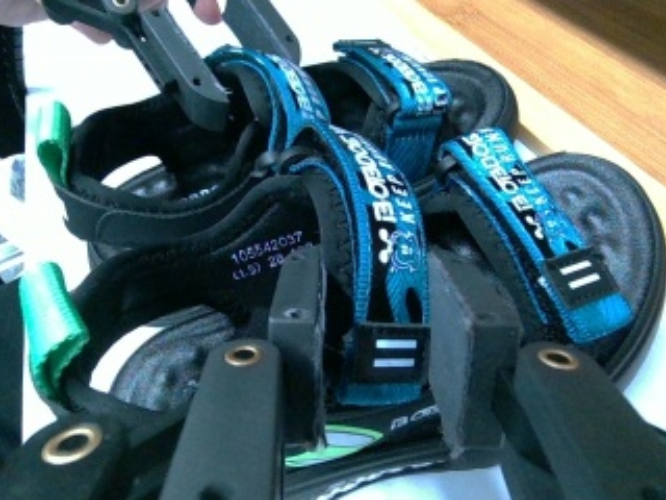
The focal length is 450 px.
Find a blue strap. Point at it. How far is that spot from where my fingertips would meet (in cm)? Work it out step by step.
Where the fingertips would meet: pixel (363, 276), depth ≈ 11.2 cm
Blue strap: pixel (567, 276), depth ≈ 12.0 cm
Ahead = object depth − fingertip depth = 12.0 − 11.2 = 0.8 cm
Right of the fingertips ≈ 5.5 cm
Down from the fingertips ≈ 0.0 cm
Total distance = √(ahead² + right² + down²) = √(0.8² + 5.5² + 0.0²) = 5.6 cm
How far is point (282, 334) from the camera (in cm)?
7.1
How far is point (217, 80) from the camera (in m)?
0.160
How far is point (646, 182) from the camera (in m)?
0.177
